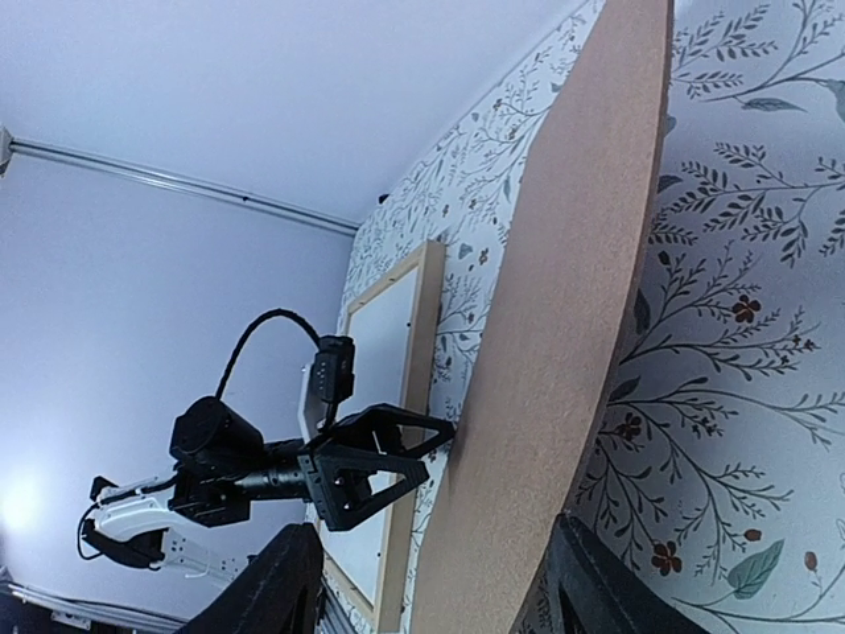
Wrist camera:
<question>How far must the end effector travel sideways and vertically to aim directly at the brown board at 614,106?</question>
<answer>Right 0.062 meters, up 0.095 meters.</answer>
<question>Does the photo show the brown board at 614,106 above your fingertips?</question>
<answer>Yes.</answer>
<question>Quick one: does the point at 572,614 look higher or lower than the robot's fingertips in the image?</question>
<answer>Lower.</answer>
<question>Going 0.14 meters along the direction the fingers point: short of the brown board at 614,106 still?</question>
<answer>No.</answer>
